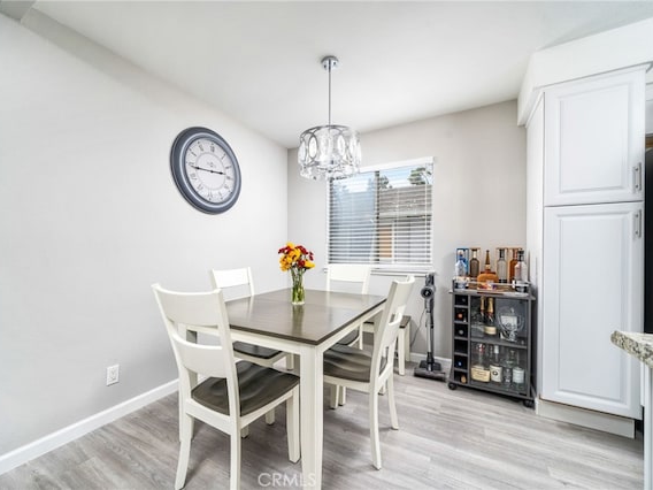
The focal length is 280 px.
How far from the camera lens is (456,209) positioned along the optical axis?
275cm

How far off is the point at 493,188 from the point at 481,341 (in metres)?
1.35

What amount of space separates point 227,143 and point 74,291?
69.1 inches

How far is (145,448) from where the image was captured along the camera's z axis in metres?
1.58

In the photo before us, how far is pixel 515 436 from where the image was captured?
1779 mm

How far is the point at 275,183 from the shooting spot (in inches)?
134

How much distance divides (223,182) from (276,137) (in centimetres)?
101

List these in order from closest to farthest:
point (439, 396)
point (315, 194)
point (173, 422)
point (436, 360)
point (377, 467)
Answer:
point (377, 467), point (173, 422), point (439, 396), point (436, 360), point (315, 194)

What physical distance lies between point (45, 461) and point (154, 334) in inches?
32.4

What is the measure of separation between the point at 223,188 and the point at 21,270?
1531mm

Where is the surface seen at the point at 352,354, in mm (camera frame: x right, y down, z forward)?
(157, 688, 1763)

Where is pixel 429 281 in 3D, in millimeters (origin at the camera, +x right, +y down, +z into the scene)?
(939, 333, 2622)

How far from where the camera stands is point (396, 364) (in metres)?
2.89

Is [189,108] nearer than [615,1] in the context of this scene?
No

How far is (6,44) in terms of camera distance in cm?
140

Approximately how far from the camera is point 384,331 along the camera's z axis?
1445 millimetres

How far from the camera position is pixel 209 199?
250 cm

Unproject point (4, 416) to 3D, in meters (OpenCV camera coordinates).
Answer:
(-1.67, 0.89, 1.37)

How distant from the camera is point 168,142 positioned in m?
2.17

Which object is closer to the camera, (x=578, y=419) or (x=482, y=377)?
(x=578, y=419)

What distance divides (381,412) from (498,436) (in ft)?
2.34

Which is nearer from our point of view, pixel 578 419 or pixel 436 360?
pixel 578 419

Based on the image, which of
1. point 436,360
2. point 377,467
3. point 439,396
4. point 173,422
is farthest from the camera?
point 436,360
